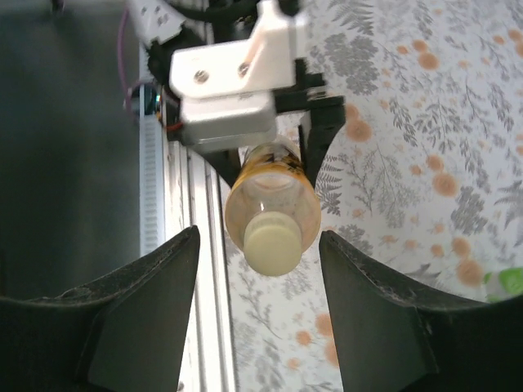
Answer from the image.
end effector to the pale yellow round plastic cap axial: 0.006 m
